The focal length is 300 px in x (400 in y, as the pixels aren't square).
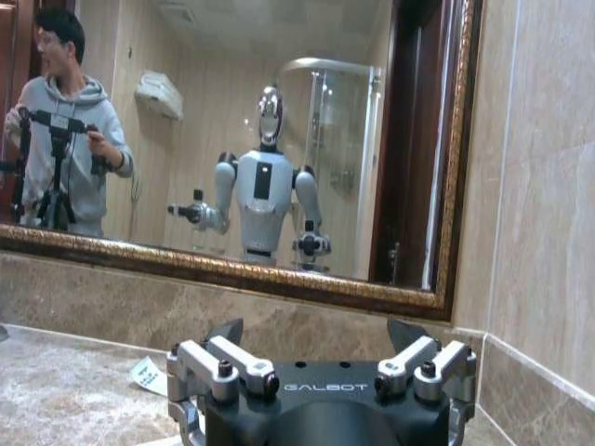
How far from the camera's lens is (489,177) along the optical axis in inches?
27.71

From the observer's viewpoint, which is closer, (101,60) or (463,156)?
(463,156)

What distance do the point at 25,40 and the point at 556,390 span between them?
2.013 m

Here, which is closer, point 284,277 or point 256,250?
point 284,277

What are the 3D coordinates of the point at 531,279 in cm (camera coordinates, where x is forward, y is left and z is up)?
(57.3, -44.1, -7.1)

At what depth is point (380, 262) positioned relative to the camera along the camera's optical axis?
1224 mm

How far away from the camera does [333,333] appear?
68.7 centimetres

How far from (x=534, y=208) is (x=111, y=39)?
1701mm

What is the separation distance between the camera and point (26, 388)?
1.662 feet

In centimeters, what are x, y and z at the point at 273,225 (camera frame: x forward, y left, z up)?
(117.4, 10.1, 1.2)

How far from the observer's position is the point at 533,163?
58.7 cm

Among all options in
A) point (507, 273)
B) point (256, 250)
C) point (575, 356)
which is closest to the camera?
point (575, 356)

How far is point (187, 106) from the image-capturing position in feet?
5.697

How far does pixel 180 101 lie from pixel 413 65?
1.289m

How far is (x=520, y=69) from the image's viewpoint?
641 mm

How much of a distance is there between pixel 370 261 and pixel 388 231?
0.374ft

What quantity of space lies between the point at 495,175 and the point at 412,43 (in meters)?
0.680

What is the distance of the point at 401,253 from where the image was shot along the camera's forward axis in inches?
46.77

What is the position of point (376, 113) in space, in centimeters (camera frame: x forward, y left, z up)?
(140.0, -35.2, 40.2)

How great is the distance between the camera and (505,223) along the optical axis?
26.13 inches

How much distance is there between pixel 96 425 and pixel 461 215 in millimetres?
771

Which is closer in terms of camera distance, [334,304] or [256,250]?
[334,304]

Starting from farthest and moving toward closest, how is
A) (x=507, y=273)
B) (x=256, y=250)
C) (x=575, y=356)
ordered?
1. (x=256, y=250)
2. (x=507, y=273)
3. (x=575, y=356)
